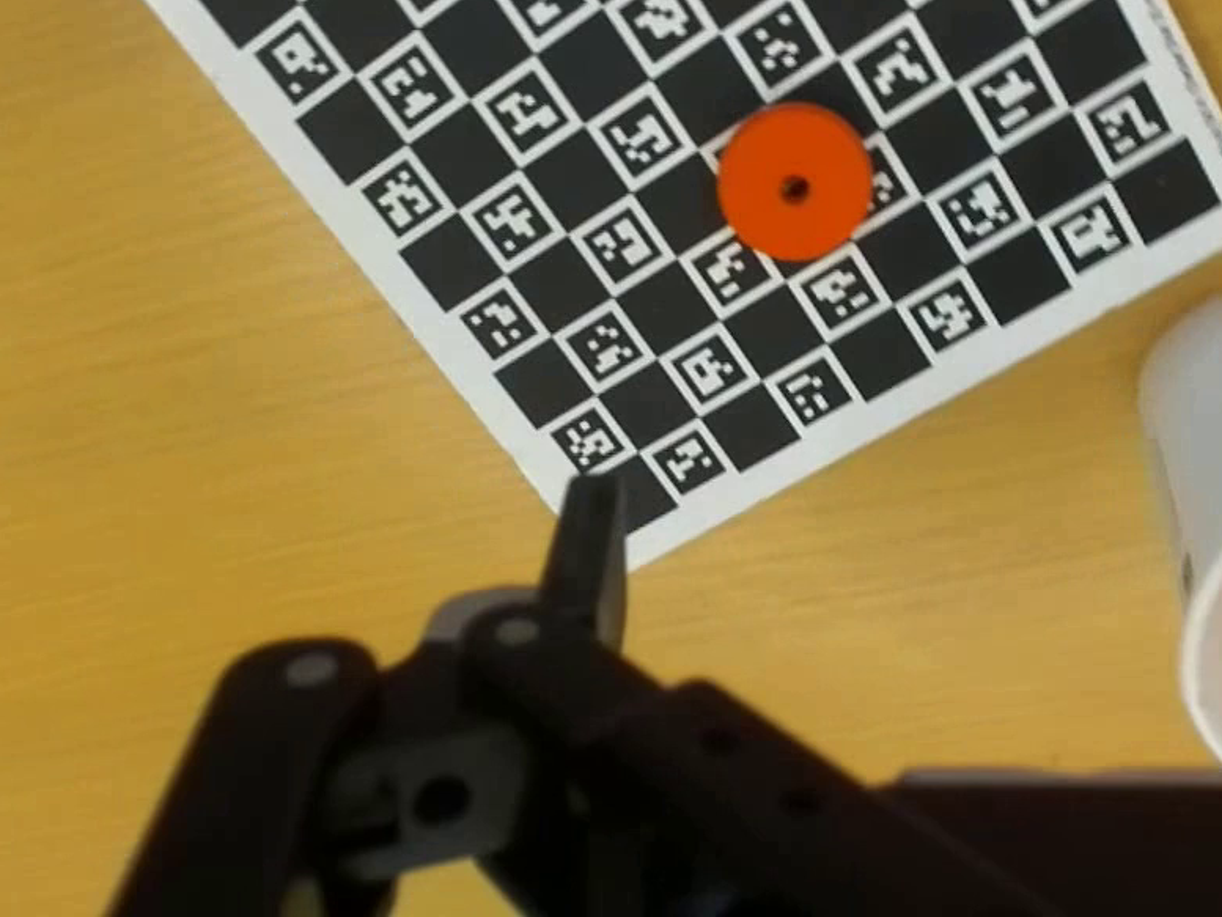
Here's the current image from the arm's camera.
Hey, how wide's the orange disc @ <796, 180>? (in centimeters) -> 3.6 centimeters.
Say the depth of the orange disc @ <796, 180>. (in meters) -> 0.279 meters.
